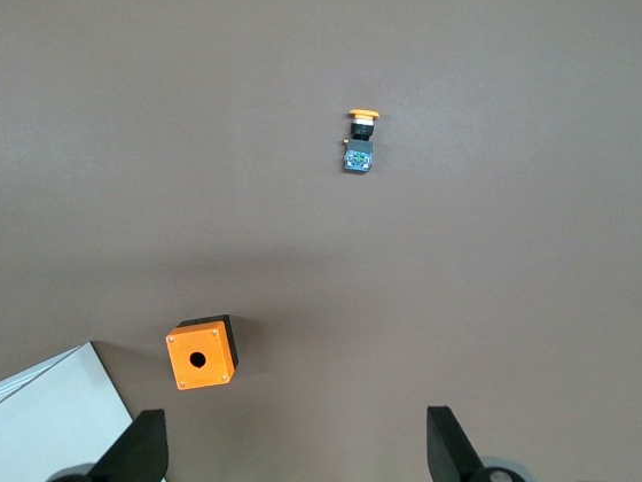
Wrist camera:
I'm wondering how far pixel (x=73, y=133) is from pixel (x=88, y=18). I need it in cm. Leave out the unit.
14.9
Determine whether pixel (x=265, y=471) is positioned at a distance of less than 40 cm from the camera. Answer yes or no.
no
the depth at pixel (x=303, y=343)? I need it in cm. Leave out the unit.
64.2
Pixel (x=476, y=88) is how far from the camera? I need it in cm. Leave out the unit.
58.6
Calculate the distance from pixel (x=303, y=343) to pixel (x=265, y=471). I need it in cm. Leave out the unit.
21.7
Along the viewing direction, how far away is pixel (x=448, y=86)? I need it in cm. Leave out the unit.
58.6
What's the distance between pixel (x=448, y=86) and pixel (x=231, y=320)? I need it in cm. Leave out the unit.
43.9
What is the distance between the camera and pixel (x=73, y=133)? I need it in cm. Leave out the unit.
60.9
